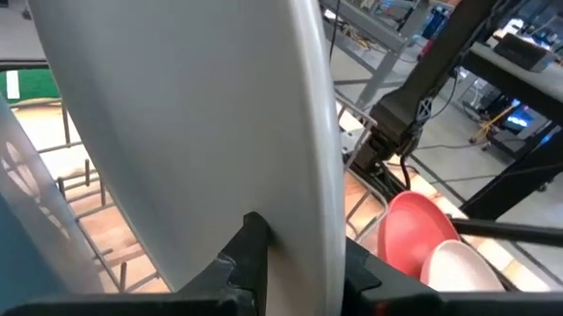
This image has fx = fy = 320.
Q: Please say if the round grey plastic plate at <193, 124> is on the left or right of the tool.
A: Left.
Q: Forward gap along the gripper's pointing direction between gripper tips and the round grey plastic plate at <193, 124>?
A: 2.4cm.
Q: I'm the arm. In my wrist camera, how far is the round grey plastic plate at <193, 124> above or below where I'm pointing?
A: Up: 3.2cm.
